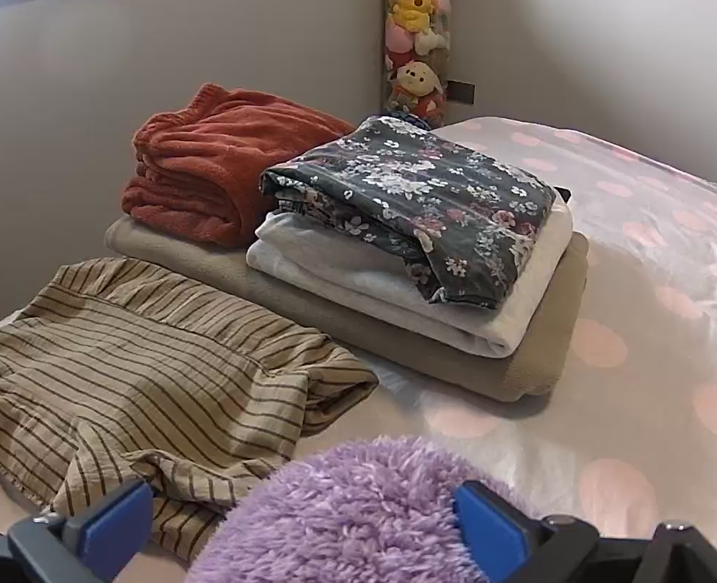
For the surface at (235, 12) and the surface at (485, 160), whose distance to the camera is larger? the surface at (235, 12)
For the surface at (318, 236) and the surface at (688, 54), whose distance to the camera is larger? the surface at (688, 54)
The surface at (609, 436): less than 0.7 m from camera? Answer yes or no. yes
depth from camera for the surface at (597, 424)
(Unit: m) 0.428 m
